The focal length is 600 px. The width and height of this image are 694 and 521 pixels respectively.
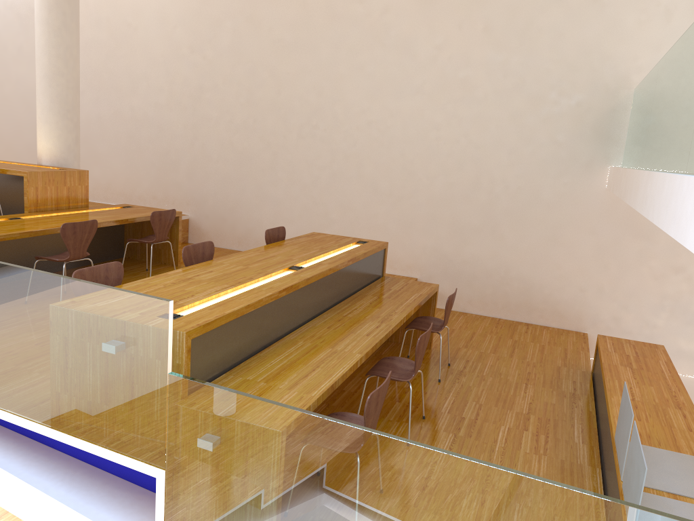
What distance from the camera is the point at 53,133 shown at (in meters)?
6.37

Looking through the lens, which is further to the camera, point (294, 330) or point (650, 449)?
point (294, 330)

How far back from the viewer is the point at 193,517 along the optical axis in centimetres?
262

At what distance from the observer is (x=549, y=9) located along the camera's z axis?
20.0ft

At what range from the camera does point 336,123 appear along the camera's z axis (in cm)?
707

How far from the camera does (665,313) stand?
6.16 metres

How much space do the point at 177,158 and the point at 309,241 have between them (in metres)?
3.46

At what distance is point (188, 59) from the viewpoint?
761cm

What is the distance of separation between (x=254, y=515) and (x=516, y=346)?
3873 millimetres

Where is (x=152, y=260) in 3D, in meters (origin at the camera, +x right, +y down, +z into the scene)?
(-2.16, 0.00, 6.69)

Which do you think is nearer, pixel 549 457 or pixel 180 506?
pixel 180 506

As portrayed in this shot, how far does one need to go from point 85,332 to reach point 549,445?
286 cm

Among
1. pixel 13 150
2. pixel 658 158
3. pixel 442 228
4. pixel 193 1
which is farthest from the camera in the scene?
pixel 13 150

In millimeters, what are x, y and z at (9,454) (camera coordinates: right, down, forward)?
(-1782, 1023, 3176)

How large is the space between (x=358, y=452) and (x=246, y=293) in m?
1.40

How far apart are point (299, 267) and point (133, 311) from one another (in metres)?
1.69

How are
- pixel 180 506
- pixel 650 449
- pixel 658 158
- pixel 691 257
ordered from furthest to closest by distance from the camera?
pixel 691 257, pixel 658 158, pixel 650 449, pixel 180 506

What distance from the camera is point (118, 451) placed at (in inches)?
109

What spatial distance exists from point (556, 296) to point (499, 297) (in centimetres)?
61

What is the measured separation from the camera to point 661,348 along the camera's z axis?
4976mm

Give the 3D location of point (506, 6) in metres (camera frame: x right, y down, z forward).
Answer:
(1.66, -2.64, 6.24)

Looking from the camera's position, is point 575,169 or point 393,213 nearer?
point 575,169

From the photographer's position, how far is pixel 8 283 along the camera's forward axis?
2.91 metres
